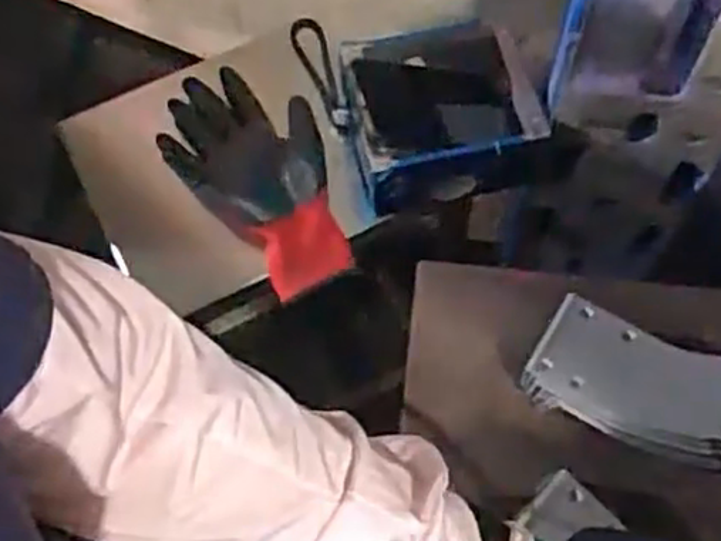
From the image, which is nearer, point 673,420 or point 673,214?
point 673,420

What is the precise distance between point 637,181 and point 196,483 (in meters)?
0.567

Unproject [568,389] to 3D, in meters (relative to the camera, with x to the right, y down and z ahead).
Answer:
(0.130, 0.074, 0.577)

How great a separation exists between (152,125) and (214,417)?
0.525 meters

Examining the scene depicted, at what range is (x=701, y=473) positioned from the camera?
595mm

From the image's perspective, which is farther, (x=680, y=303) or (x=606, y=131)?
(x=606, y=131)

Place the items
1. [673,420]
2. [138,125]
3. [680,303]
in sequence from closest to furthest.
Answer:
[673,420], [680,303], [138,125]

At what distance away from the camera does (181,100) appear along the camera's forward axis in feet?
2.710

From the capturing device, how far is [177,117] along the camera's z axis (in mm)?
816

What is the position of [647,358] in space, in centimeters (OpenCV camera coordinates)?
(18.1, 5.5, 58.0)

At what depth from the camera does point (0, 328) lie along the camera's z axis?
0.976ft

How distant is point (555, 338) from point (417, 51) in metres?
0.319

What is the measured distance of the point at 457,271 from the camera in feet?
2.227

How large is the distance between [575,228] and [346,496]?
563mm

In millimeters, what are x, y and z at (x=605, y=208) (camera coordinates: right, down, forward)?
(226, -57, 851)

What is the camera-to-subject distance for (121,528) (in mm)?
362

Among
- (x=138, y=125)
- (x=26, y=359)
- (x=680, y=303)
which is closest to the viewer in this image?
(x=26, y=359)

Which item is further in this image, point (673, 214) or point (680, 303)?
point (673, 214)

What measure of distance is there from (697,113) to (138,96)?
47.1 centimetres

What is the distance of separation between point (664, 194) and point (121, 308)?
59.0 centimetres

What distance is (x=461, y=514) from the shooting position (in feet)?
1.329

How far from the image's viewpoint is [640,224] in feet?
2.848

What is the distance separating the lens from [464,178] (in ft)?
2.559
